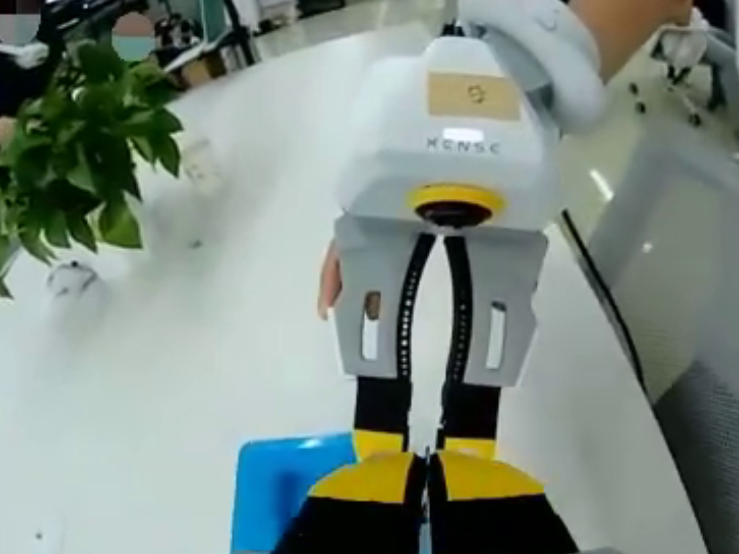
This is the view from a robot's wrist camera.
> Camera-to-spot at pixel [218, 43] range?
142.8 centimetres
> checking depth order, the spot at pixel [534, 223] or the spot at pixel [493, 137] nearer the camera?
The spot at pixel [493, 137]
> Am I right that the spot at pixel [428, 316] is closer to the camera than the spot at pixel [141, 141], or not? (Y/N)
Y
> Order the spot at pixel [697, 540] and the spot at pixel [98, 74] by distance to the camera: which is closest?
The spot at pixel [697, 540]
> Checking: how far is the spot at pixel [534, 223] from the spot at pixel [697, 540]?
26.6 centimetres
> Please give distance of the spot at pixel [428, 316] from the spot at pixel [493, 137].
31.0 centimetres
